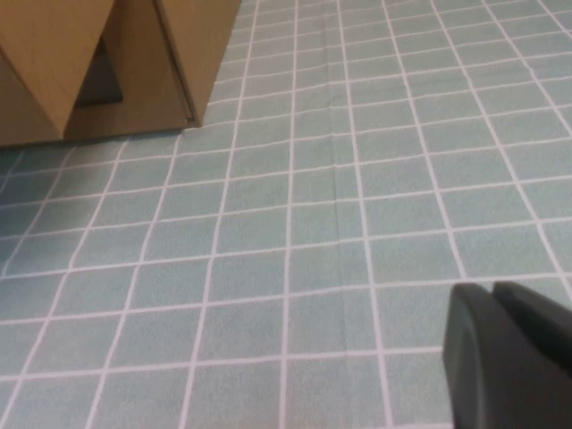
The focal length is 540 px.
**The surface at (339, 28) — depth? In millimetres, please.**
563

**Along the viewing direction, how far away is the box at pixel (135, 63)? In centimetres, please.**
42.0

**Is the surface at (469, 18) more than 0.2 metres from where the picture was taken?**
yes

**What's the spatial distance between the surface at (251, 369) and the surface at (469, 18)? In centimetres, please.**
42.0

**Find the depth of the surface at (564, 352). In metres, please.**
0.073

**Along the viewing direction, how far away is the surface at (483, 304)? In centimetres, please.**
9.5

